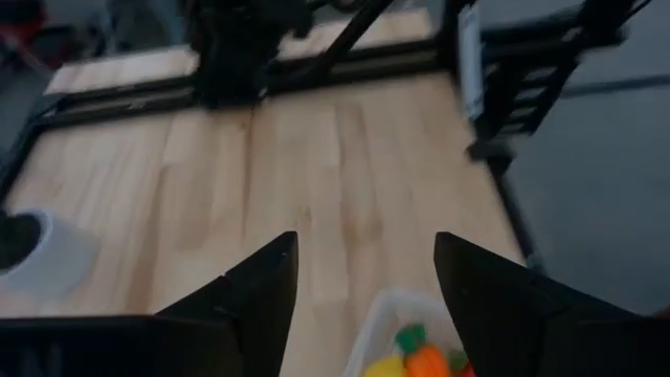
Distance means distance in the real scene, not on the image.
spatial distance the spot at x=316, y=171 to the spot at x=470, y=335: 16 in
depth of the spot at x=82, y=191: 20 in
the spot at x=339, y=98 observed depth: 22 in
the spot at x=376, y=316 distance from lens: 13 in
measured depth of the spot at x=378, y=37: 24 in
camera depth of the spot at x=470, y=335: 3 in
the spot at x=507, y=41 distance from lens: 22 in
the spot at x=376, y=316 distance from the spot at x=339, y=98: 14 in
